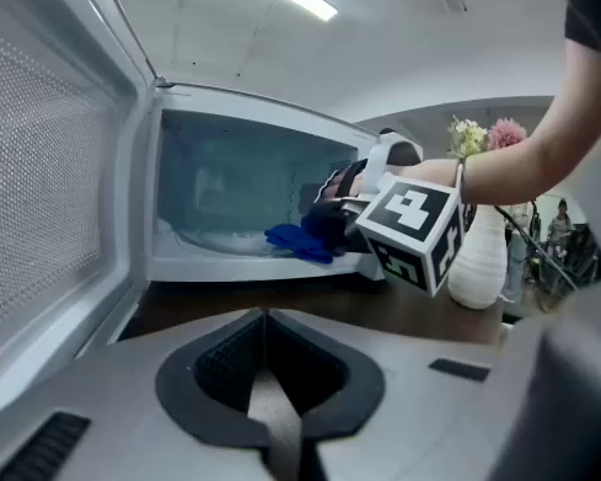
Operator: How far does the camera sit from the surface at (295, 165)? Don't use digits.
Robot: forty-six centimetres
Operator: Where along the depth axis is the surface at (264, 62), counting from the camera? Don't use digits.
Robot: two hundred eighty-two centimetres
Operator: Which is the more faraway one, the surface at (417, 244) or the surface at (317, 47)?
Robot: the surface at (317, 47)
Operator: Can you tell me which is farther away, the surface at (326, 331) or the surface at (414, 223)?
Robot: the surface at (414, 223)
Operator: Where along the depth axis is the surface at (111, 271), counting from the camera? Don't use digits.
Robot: eleven centimetres
